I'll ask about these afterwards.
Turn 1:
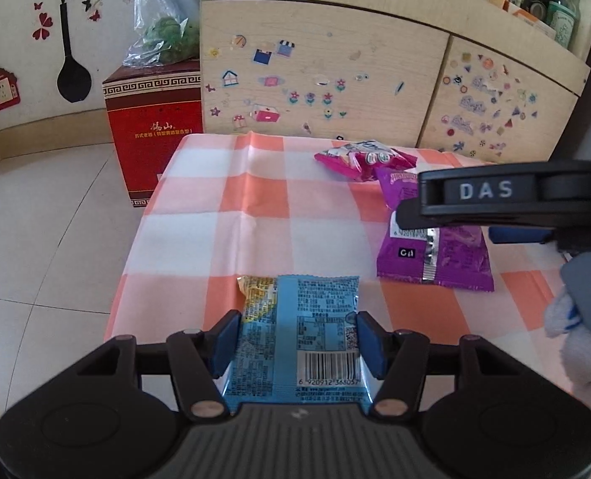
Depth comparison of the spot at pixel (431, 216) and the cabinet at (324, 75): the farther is the cabinet at (324, 75).
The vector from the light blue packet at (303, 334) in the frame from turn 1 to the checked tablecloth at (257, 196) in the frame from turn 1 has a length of 0.136 m.
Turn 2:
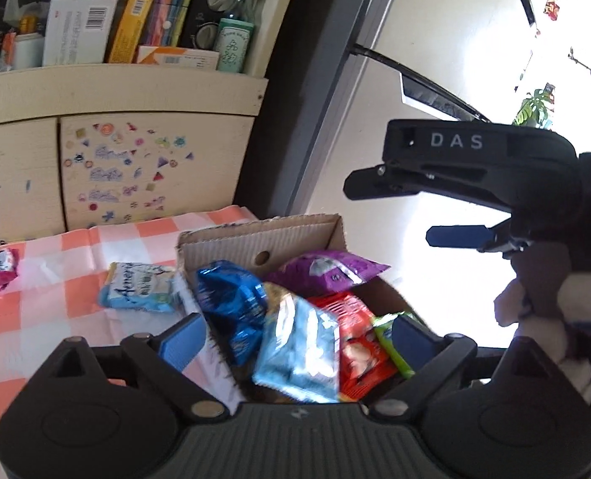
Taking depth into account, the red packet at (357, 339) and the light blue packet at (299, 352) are 0.068 m apart.
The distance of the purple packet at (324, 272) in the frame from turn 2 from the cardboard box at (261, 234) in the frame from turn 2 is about 0.070 m.
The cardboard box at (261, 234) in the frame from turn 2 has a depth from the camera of 0.298 m.
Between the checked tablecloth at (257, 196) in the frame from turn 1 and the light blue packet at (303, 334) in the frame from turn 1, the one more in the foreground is the light blue packet.
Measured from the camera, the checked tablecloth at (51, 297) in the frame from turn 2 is 0.242 m away.
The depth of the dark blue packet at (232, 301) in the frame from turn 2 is 0.204 m.
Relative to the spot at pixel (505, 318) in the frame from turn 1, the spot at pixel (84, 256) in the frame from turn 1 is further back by 0.333 m.
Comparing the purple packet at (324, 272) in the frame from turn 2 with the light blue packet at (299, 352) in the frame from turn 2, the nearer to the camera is the light blue packet.
